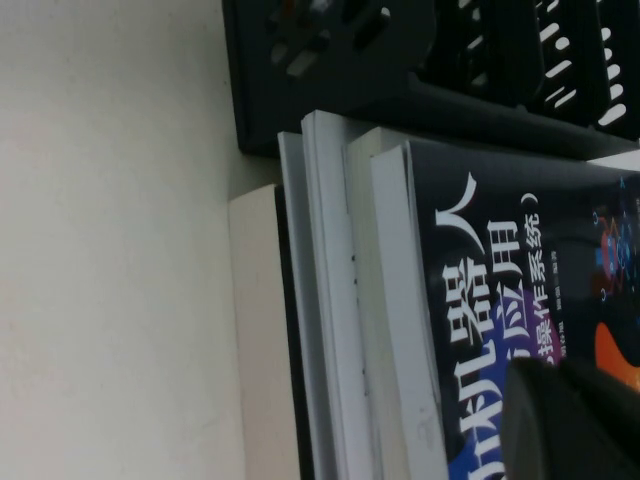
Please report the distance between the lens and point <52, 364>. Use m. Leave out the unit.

0.208

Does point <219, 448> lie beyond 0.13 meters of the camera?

Yes.

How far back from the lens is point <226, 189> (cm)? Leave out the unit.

27.2

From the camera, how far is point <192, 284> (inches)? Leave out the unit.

9.9

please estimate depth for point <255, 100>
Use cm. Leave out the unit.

27.1

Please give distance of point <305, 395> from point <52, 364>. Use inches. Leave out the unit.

3.6

